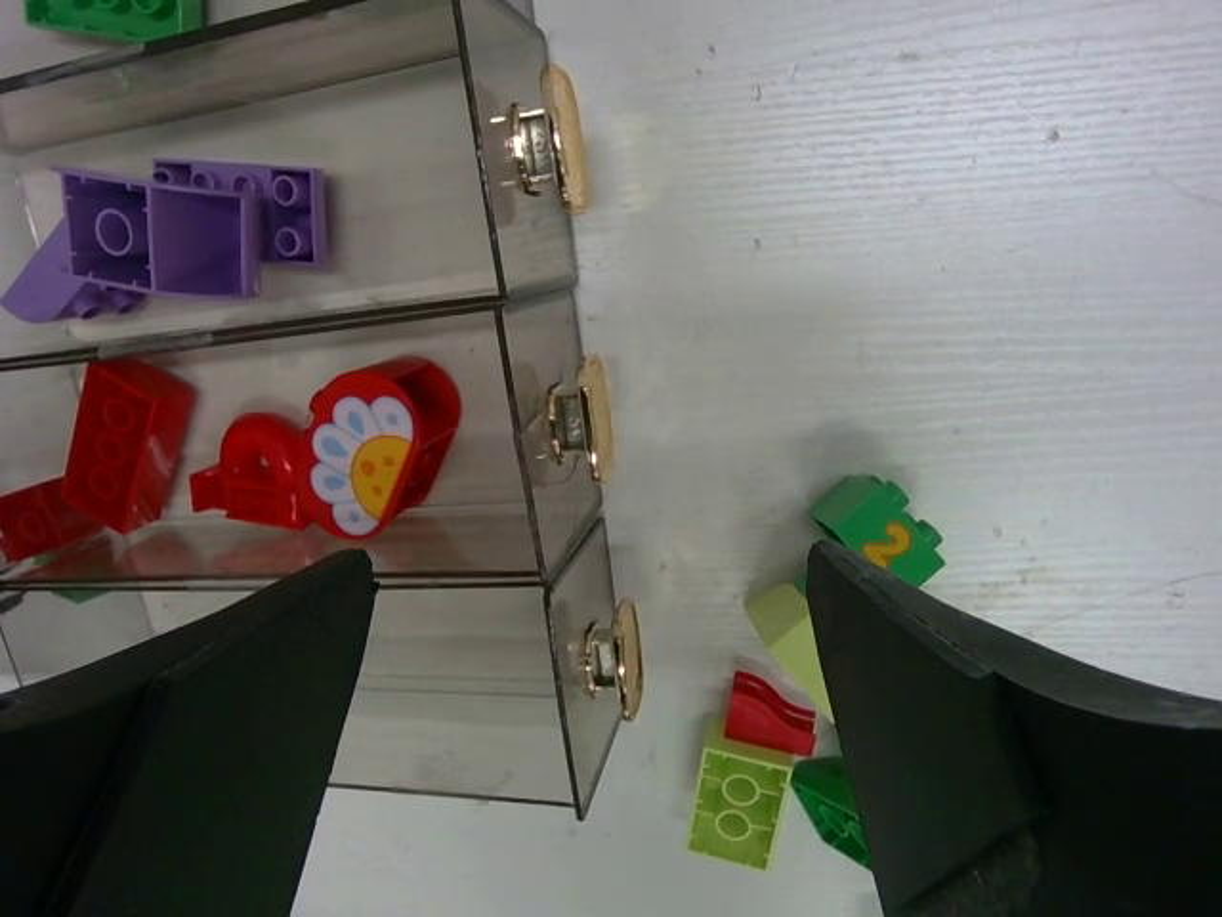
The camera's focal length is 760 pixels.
**How much is the width of the green brick @ (745, 778)? Tell me briefly.**
My estimate is 0.03m.

**Could you estimate how far the small dark green lego @ (821, 778) is from the camera? Tell me briefly.**
About 0.27m from the camera.

